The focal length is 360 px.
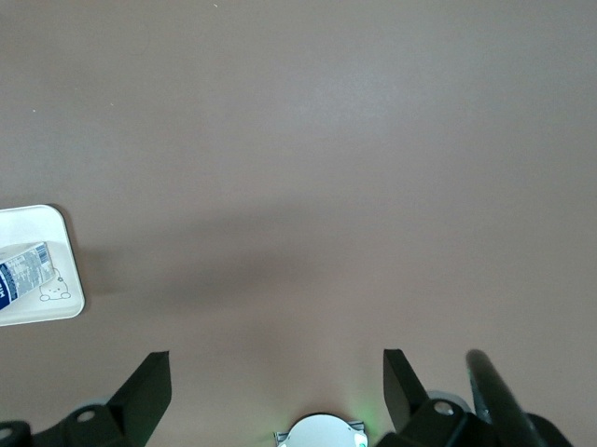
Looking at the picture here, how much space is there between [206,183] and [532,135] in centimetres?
57.0

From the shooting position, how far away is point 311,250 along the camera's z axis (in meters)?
0.662

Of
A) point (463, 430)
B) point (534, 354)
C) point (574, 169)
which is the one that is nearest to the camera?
point (463, 430)

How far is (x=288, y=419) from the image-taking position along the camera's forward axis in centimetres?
73.8

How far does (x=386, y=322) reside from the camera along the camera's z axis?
0.689m

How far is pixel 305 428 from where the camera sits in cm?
71.4

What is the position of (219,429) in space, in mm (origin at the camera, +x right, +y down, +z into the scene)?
(-169, 427, 745)

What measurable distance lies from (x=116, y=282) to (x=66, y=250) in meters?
0.105

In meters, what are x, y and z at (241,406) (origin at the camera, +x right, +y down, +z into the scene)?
(-0.122, 0.371, 0.733)

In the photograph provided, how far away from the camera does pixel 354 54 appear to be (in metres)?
0.591

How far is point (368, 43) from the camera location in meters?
0.587

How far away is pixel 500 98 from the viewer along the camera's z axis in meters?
0.602

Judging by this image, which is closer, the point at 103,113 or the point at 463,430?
the point at 463,430

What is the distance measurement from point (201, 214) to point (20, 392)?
0.541 meters

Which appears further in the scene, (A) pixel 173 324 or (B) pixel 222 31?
(A) pixel 173 324

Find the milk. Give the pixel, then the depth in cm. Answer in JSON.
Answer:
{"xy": [23, 271], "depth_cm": 59.8}

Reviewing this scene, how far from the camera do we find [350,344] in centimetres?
70.0

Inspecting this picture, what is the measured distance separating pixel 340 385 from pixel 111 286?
19.09 inches
